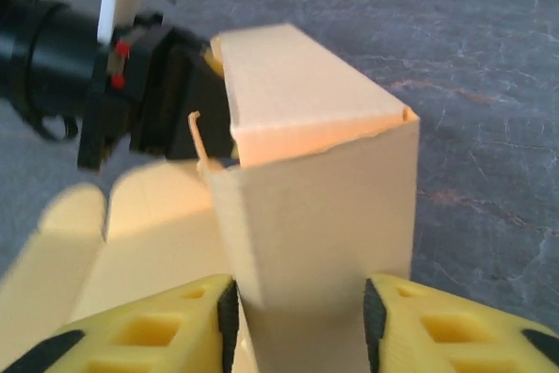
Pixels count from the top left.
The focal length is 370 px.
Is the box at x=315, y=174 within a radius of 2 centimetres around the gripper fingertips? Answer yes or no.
no

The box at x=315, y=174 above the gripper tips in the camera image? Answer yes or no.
yes

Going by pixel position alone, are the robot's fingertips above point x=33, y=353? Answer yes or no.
yes

